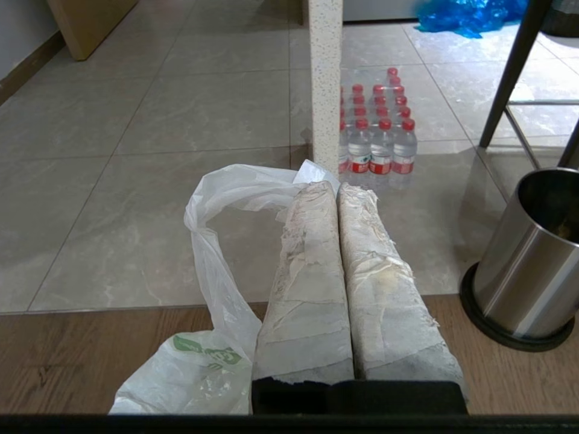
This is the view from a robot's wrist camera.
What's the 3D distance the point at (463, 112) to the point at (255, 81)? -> roughly 85.6 centimetres
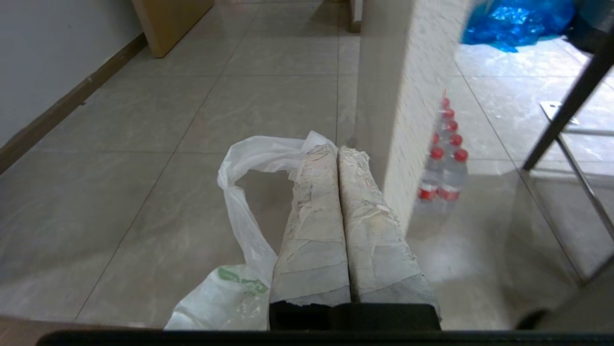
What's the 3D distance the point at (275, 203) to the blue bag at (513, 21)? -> roughly 169.6 centimetres
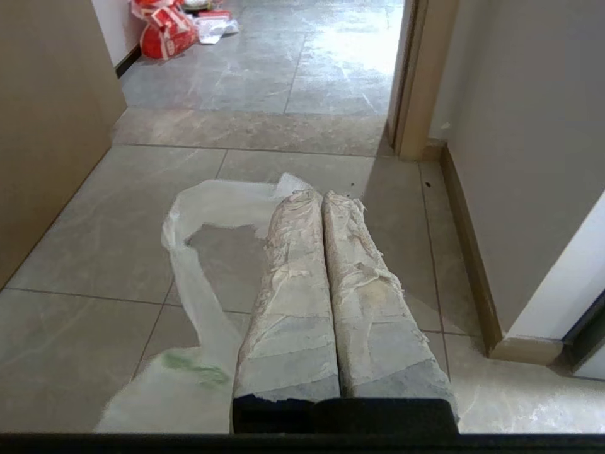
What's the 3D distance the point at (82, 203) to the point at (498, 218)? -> roughly 107.3 centimetres
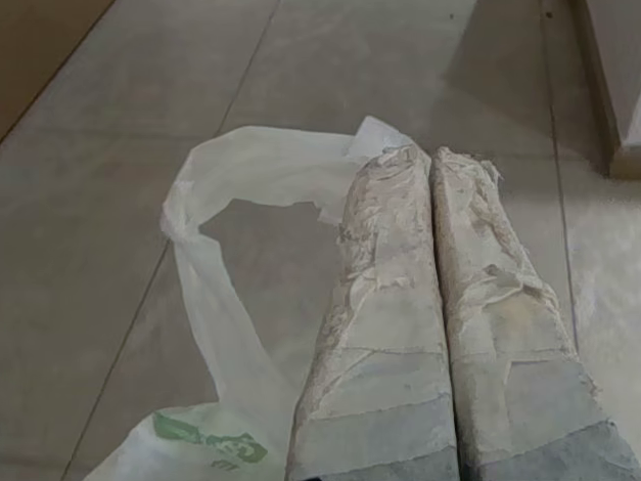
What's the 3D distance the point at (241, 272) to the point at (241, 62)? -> roughly 57.5 centimetres
